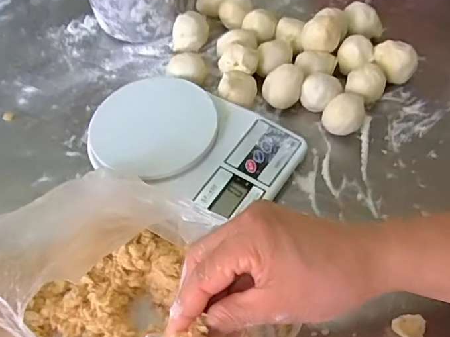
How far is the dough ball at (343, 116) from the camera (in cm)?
48.0
